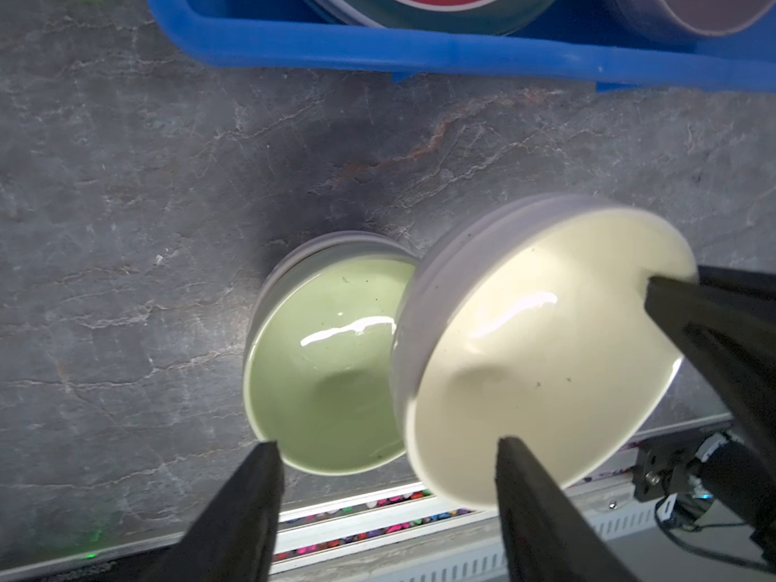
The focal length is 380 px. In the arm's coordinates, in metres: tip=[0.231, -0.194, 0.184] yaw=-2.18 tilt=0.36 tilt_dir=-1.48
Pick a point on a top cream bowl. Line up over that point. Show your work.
Top cream bowl: at (533, 353)
Going straight down, the gripper lands at: (306, 266)
Offset right in the image ≈ 0.092 m
Offset up in the image ≈ -0.014 m
Image right, in the arm's axes = (cos(yaw), sin(yaw)) = (cos(-2.18), sin(-2.18)) = (-0.572, -0.820)
Image up, in the arm's axes = (-sin(yaw), cos(yaw)) = (0.820, -0.572)
Move = offset right × image right + offset up × image up = 0.092 × (-0.572, -0.820) + (-0.014) × (0.820, -0.572) = (-0.064, -0.067) m
New position = tip + move = (0.231, -0.194) + (-0.064, -0.067) = (0.167, -0.261) m
Distance to move = √((-0.064)² + (-0.067)²) = 0.093 m
Lined up already (within 0.02 m)? 0.093 ≥ 0.02, so no
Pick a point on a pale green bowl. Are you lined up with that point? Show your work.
Pale green bowl: at (313, 348)
Going straight down, the gripper lands at: (306, 266)
Offset right in the image ≈ -0.002 m
Offset up in the image ≈ -0.032 m
Image right, in the arm's axes = (cos(yaw), sin(yaw)) = (cos(-2.18), sin(-2.18)) = (-0.572, -0.820)
Image up, in the arm's axes = (-sin(yaw), cos(yaw)) = (0.820, -0.572)
Move = offset right × image right + offset up × image up = -0.002 × (-0.572, -0.820) + (-0.032) × (0.820, -0.572) = (-0.025, 0.020) m
New position = tip + move = (0.231, -0.194) + (-0.025, 0.020) = (0.206, -0.174) m
Distance to move = √((-0.025)² + 0.020²) = 0.032 m
Lined up (within 0.02 m)? 0.032 ≥ 0.02, so no
